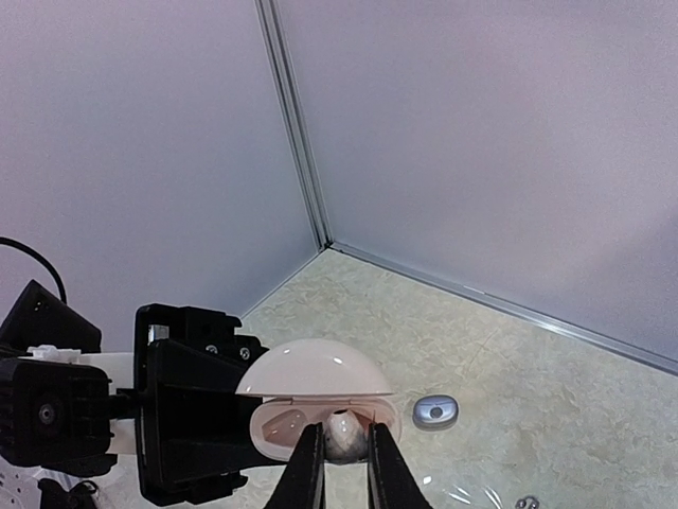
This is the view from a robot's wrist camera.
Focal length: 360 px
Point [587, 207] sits 42.7 centimeters from the camera.
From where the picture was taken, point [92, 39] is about 38.3 centimeters away.
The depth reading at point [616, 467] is 32.4 centimeters.
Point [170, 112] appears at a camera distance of 52.7 centimeters.
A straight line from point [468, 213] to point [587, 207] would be 20.4 centimeters long.
